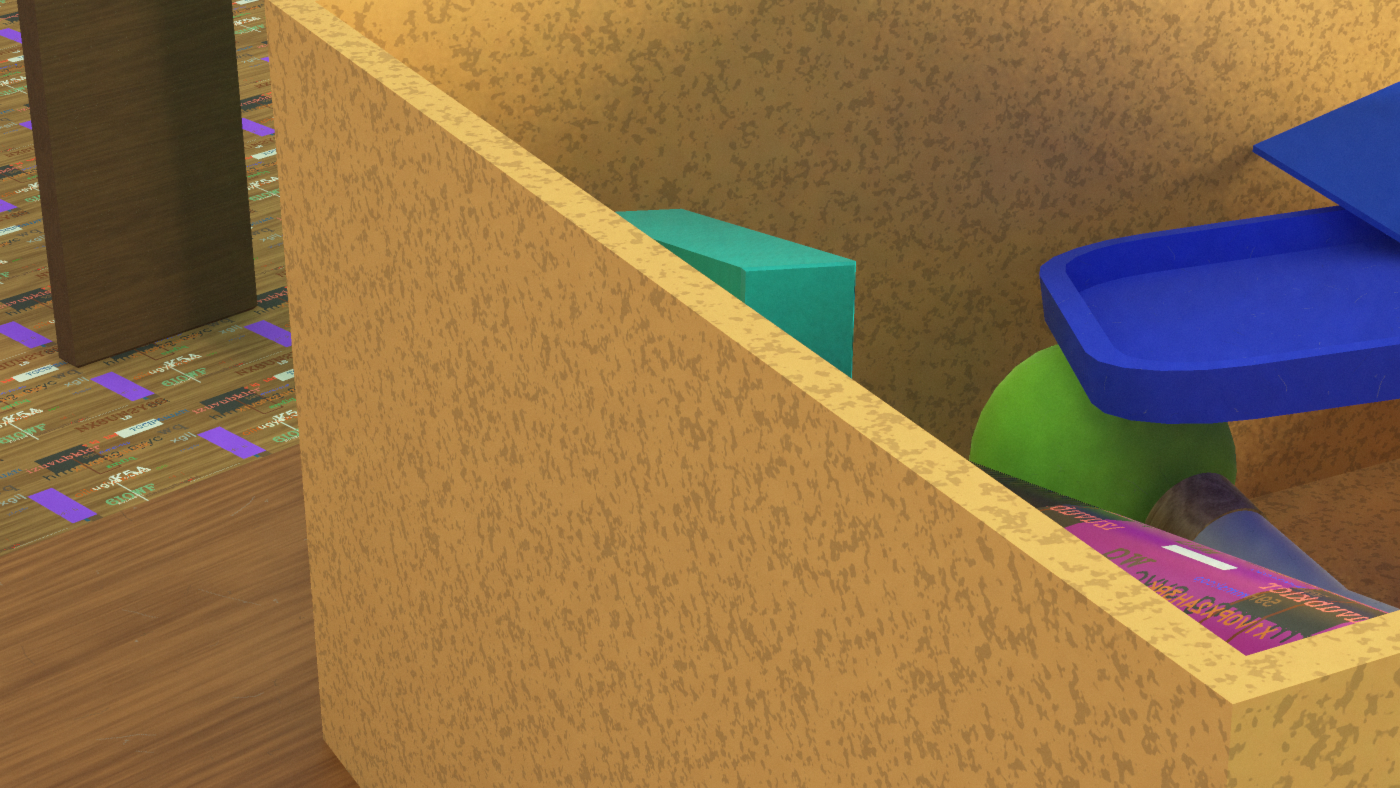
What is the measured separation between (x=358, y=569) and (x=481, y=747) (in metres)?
0.081

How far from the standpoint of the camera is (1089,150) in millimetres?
843

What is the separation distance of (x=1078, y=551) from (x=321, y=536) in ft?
1.216

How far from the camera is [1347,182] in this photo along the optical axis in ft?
2.689

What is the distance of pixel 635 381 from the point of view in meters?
0.550

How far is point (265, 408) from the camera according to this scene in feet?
8.311

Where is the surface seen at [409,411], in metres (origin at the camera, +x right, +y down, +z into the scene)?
(-0.070, 0.004, 0.676)

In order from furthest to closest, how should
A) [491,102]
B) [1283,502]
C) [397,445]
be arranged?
[1283,502], [491,102], [397,445]

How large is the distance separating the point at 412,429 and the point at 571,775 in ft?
0.329

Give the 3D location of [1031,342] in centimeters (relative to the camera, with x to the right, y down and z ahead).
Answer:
(10.2, -1.6, 86.0)

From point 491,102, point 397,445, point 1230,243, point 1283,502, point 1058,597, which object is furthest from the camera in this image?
point 1283,502

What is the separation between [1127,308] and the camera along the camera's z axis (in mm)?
793

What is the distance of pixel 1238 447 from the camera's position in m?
0.917

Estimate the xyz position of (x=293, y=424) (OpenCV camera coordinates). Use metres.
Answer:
(-0.364, 0.027, 2.501)

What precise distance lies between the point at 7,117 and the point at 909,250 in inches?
103.78

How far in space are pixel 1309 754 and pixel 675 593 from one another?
0.592 feet

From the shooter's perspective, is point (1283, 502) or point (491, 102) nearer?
point (491, 102)

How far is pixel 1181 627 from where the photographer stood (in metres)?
0.408

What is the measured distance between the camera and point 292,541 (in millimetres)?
916

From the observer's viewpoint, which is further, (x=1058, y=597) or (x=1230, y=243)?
(x=1230, y=243)

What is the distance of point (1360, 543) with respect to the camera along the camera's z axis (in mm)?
898

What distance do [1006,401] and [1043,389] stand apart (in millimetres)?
13

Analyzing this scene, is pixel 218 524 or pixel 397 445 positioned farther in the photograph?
pixel 218 524
